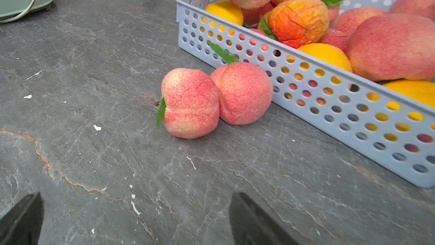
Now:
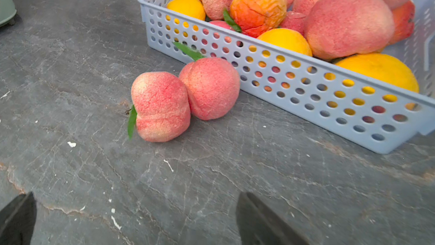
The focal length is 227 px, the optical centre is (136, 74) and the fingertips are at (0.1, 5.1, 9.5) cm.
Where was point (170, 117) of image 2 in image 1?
[200, 114]
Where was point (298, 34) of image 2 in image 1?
[340, 51]
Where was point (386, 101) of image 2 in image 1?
out of view
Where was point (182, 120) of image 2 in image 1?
[211, 119]
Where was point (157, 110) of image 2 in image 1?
[188, 105]
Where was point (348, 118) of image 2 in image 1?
[388, 144]
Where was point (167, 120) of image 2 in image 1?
[197, 117]
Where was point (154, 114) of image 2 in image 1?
[184, 108]
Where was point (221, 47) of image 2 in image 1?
[256, 54]
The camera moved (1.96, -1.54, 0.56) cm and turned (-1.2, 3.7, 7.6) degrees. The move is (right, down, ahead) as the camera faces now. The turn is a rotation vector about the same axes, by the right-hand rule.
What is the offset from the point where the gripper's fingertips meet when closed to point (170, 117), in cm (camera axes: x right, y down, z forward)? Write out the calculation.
Match in image 1: (200, 114)
Lens distortion: small
Without the rotation = (200, 114) rotated by (1.2, -3.7, -7.6) degrees = (189, 101)
Shift in x = 189 - 170 = 19 px
Pixels from centre = 189 - 136 = 53 px
Depth = (focal length × move right - pixels from centre × move ahead) / shift = (227 × 1.96 - 53 × 0.56) / 19 = (444.92 - 29.68) / 19 = 415.24 / 19 = 21.9 cm
Right of the camera ≈ 3.3 cm
Down from the camera ≈ 3.9 cm
Offset = (right, down, depth) - fingertips = (3.3, 3.9, 21.9) - (0.1, 5.1, 9.5) = (3.2, -1.2, 12.4) cm
Would closing now pinch that exact spot? no
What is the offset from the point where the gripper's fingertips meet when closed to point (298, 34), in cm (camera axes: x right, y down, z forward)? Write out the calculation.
Match in image 1: (340, 51)
Lens distortion: small
Without the rotation = (340, 51) rotated by (1.2, -3.7, -7.6) degrees = (311, 23)
Shift in x = 311 - 298 = 13 px
Pixels from centre = 311 - 136 = 175 px
Depth = (focal length × move right - pixels from centre × move ahead) / shift = (227 × 1.96 - 175 × 0.56) / 13 = (444.92 - 98) / 13 = 346.92 / 13 = 26.7 cm
Right of the camera ≈ 19.2 cm
Down from the camera ≈ -4.4 cm
Offset = (right, down, depth) - fingertips = (19.2, -4.4, 26.7) - (0.1, 5.1, 9.5) = (19.1, -9.5, 17.2) cm
Would closing now pinch that exact spot? no
